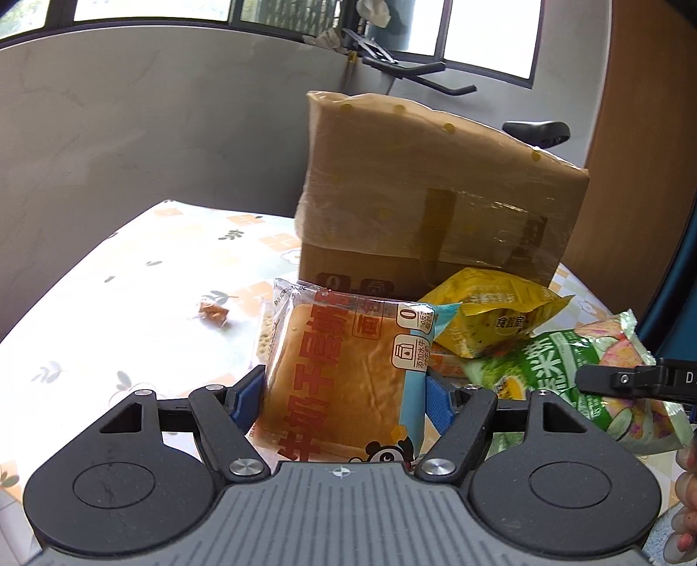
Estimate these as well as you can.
how far away is the cardboard box near <435, 183> from the camera in this shot
(A) 1.593 m
(B) 0.861 m
(C) 0.251 m
(D) 0.465 m
C
Which is nearer in depth, the yellow packet near <492, 314> or the bread packet near <339, 369>?
(A) the yellow packet
(B) the bread packet
B
How far does the point at <457, 399> lie from the point of view of this shot?
(A) 0.143 m
(B) 0.071 m
(C) 0.100 m
(D) 0.203 m
C
the depth at the point at <462, 147>?
(A) 0.055 m
(B) 0.143 m
(C) 0.089 m
(D) 0.231 m
D
nearer the camera? the point at <317, 269> or the point at <191, 157>
(A) the point at <191, 157>
(B) the point at <317, 269>
B
I'm trying to tell which is farther from the camera, the point at <158, 188> or the point at <353, 467>.
(A) the point at <158, 188>
(B) the point at <353, 467>
A
